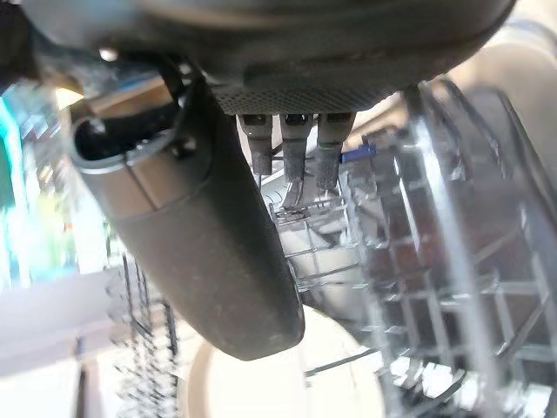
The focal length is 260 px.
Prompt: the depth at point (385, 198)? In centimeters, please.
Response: 26.1 centimeters

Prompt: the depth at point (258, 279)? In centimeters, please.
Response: 6.6 centimeters

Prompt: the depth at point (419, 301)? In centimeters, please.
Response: 24.8 centimeters

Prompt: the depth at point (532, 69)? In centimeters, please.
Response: 20.7 centimeters

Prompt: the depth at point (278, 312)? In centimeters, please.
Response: 7.6 centimeters

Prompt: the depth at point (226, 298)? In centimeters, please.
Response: 6.6 centimeters

